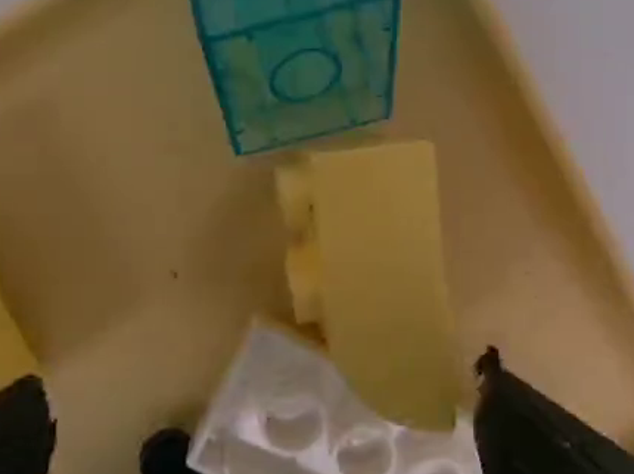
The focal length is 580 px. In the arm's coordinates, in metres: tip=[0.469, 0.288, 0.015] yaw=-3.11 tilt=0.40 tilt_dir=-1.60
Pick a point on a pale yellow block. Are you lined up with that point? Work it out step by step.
Pale yellow block: pixel (385, 264)
Where the gripper would land: (262, 364)
Error right in the image ≈ 0.019 m
Error up in the image ≈ 0.023 m
Image right, in the arm's axes = (cos(yaw), sin(yaw)) = (cos(-3.11), sin(-3.11)) = (-1.000, -0.032)
Image up, in the arm's axes = (-sin(yaw), cos(yaw)) = (0.032, -1.000)
Move = error right × image right + error up × image up = 0.019 × (-1.000, -0.032) + 0.023 × (0.032, -1.000) = (-0.018, -0.024) m
Target = tip + move = (0.469, 0.288) + (-0.018, -0.024) = (0.451, 0.264) m
Length of the move = √((-0.018)² + (-0.024)²) = 0.030 m
Lined up (within 0.02 m)? 0.030 ≥ 0.02, so no
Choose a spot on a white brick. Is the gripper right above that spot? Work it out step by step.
White brick: pixel (294, 427)
Where the gripper would land: (262, 364)
Error right in the image ≈ 0.006 m
Error up in the image ≈ -0.012 m
Image right, in the arm's axes = (cos(yaw), sin(yaw)) = (cos(-3.11), sin(-3.11)) = (-1.000, -0.032)
Image up, in the arm's axes = (-sin(yaw), cos(yaw)) = (0.032, -1.000)
Move = error right × image right + error up × image up = 0.006 × (-1.000, -0.032) + (-0.012) × (0.032, -1.000) = (-0.006, 0.012) m
Target = tip + move = (0.469, 0.288) + (-0.006, 0.012) = (0.463, 0.300) m
Length of the move = √((-0.006)² + 0.012²) = 0.013 m
Lined up (within 0.02 m)? 0.013 < 0.02, so yes
